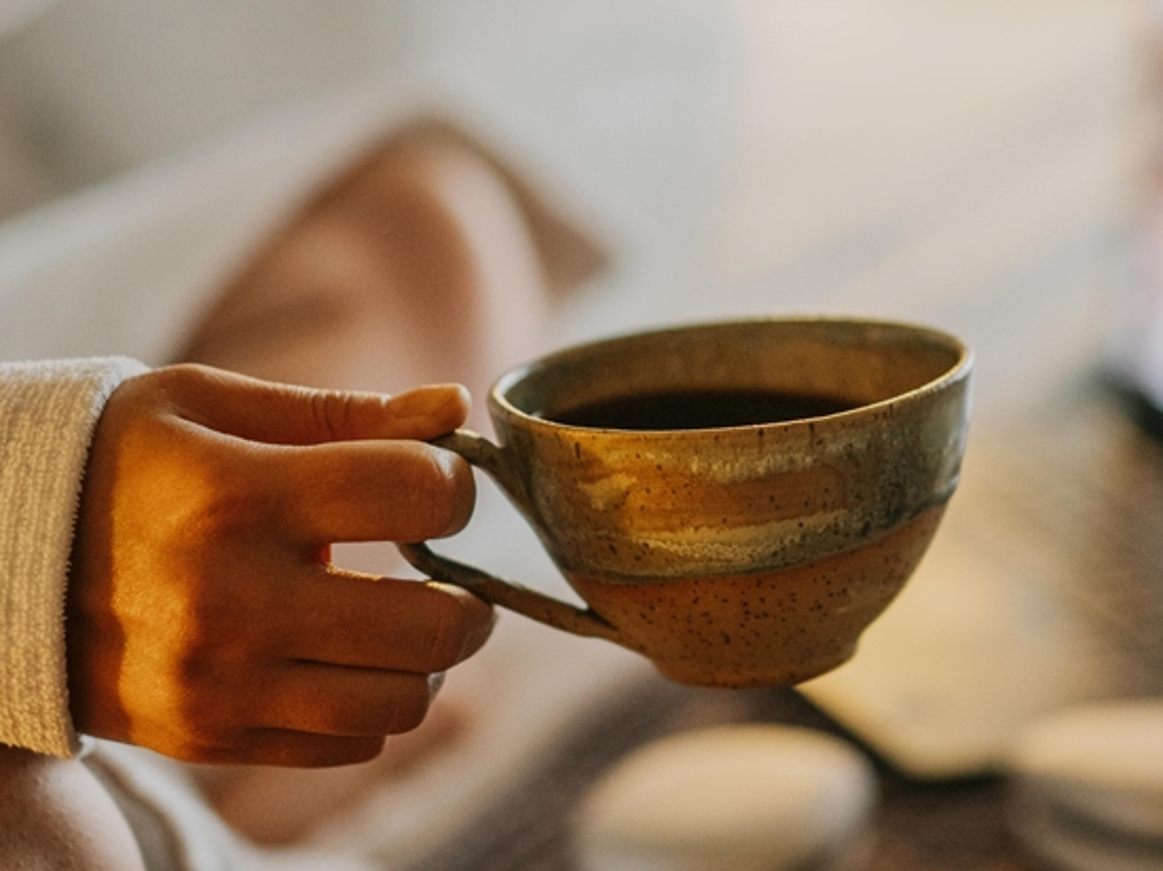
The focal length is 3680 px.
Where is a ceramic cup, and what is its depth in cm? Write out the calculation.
Location: (726, 489)
Edges: (411, 550), (958, 449)
Span in the image = √((958 - 411)² + (550 - 449)²) = 556 px
Physical span ≈ 11.2 cm
Distance = focal length · physical span / span in the image = 3680 · 11.2 / 556 = 74.1 cm
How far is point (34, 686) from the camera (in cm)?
73.4
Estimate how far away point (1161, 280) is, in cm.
128.5
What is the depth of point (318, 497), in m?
0.723
